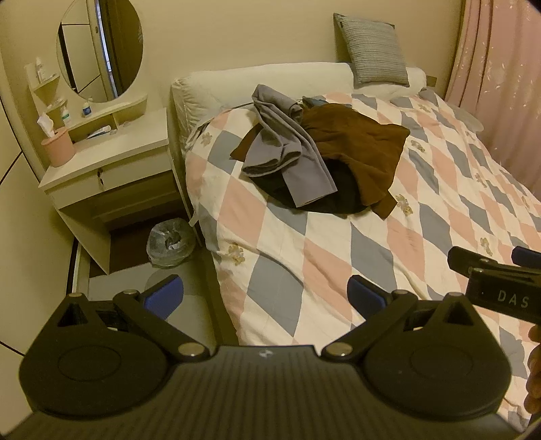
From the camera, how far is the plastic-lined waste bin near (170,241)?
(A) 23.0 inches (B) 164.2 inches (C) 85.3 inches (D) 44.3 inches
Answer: (D)
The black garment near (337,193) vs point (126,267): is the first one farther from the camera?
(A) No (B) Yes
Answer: (A)
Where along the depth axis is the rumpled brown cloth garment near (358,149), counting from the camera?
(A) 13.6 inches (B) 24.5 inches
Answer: (B)
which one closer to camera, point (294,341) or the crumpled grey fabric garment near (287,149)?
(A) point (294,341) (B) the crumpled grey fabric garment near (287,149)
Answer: (A)
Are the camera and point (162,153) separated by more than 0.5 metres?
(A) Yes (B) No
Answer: (A)
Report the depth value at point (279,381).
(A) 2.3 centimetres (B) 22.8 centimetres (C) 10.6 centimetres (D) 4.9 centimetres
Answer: (D)
